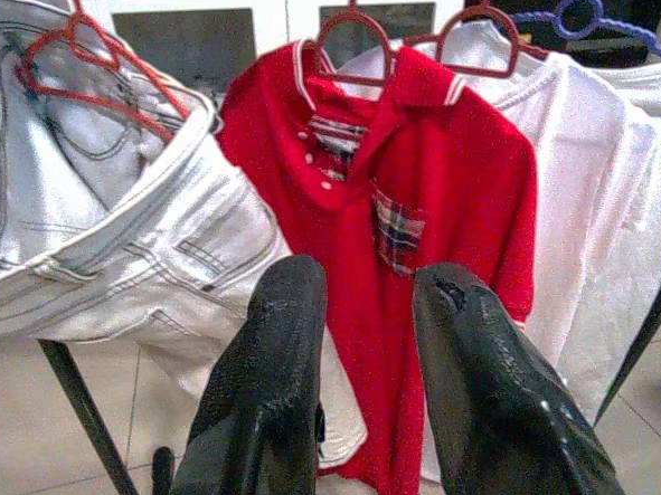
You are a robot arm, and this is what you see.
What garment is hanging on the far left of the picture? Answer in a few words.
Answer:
Light-colored jeans
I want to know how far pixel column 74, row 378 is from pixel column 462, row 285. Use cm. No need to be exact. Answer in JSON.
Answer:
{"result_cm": 53}
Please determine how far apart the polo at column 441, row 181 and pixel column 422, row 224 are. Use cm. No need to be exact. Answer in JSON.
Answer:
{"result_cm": 5}
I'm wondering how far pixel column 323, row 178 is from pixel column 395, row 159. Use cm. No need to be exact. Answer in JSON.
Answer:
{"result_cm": 9}
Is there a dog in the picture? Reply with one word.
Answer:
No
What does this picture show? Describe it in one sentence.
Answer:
Two black gripper fingers point toward a rack of clothes on plastic hangers, including a red collared shirt, white garments and a pair of pale jeans, above a tiled floor.
